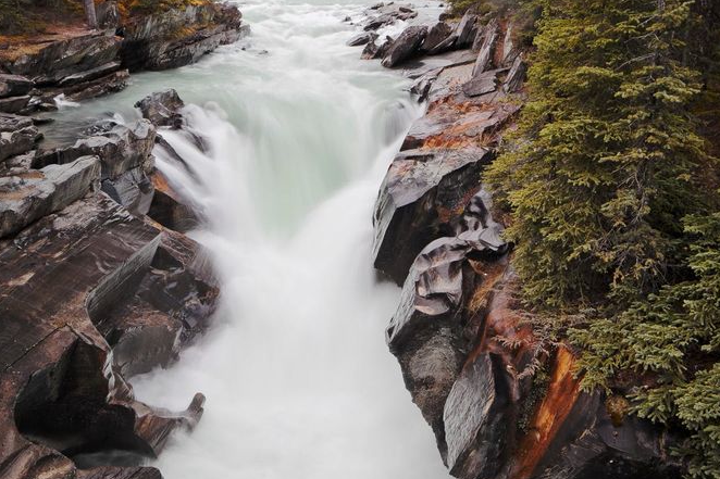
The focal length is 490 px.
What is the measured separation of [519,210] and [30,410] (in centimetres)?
980

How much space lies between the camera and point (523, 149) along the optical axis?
965cm

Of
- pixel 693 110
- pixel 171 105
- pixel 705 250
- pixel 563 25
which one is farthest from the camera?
pixel 171 105

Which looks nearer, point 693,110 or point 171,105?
point 693,110

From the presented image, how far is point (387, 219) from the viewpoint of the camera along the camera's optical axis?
43.3ft

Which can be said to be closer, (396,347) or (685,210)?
(685,210)

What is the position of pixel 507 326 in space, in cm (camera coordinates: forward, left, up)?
(905, -252, -148)

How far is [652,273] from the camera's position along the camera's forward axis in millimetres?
8198

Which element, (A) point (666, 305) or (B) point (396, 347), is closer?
(A) point (666, 305)

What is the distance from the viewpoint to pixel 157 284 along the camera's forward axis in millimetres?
12914

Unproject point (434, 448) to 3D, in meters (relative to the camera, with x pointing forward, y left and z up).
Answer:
(11.80, -1.63, -4.70)

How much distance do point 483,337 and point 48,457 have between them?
7816 millimetres

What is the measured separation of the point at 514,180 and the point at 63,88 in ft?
67.9

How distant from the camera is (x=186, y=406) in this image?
12.2 metres

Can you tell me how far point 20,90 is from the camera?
1899 cm

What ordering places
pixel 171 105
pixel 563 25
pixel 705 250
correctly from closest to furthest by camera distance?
pixel 705 250 → pixel 563 25 → pixel 171 105

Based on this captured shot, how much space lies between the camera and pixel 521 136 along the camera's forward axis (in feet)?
35.5

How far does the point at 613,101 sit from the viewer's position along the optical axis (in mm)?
8813

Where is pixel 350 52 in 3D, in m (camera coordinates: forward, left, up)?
(30.38, 0.64, 11.85)

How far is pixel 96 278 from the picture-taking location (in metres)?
10.8

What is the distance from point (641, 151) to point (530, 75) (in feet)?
11.1

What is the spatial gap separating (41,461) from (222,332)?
21.1ft

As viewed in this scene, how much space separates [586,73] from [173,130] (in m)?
14.2
